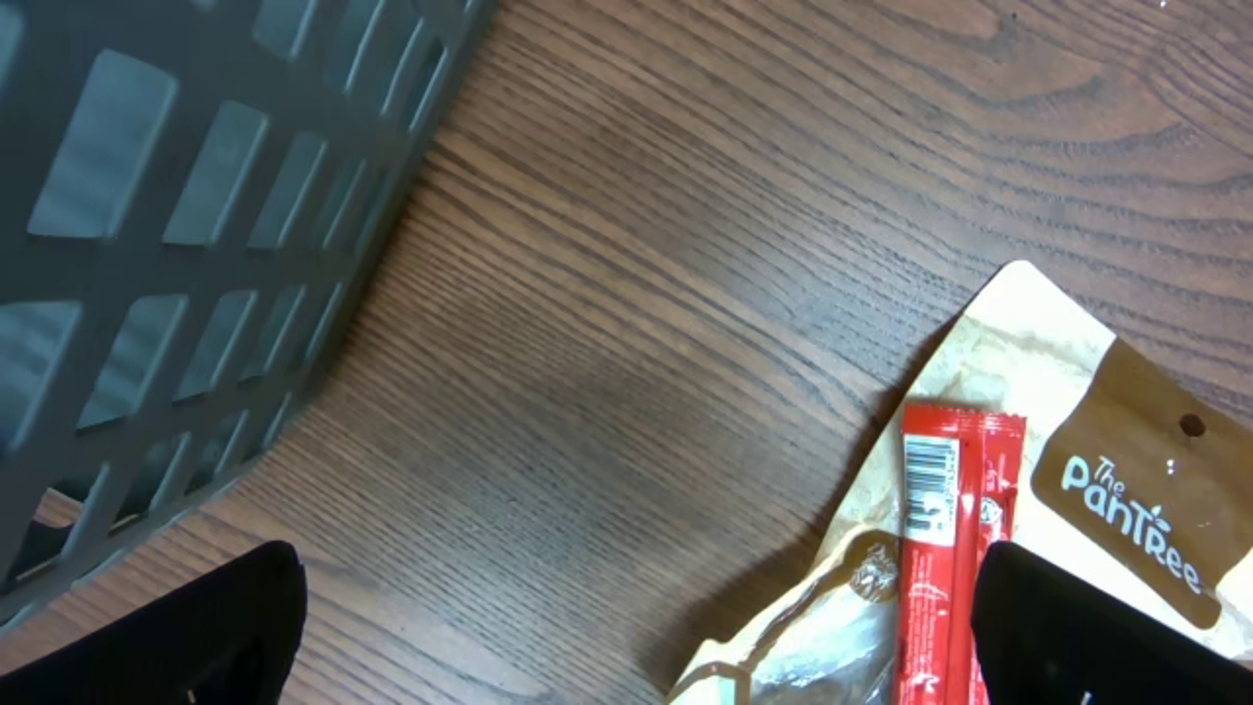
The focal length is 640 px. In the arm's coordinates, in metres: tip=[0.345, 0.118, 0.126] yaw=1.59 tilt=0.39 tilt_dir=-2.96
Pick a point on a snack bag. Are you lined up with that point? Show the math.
Snack bag: at (1067, 488)
Spot straight below the gripper: (652, 423)
Offset right in the picture ≈ 0.130 m
Offset up in the picture ≈ -0.013 m
Picture right, in the arm's axes = (cos(yaw), sin(yaw)) = (cos(1.59), sin(1.59)) = (-0.019, 1.000)
Picture up, in the arm's axes = (-sin(yaw), cos(yaw)) = (-1.000, -0.019)
Move = offset right * picture right + offset up * picture up = 0.130 * (-0.019, 1.000) + (-0.013) * (-1.000, -0.019) = (0.011, 0.130) m
New position = tip + move = (0.345, 0.118) + (0.011, 0.130) = (0.356, 0.248) m
Length of the move = sqrt(0.011^2 + 0.130^2) = 0.130 m
Lined up (within 0.02 m)? 0.130 >= 0.02, so no
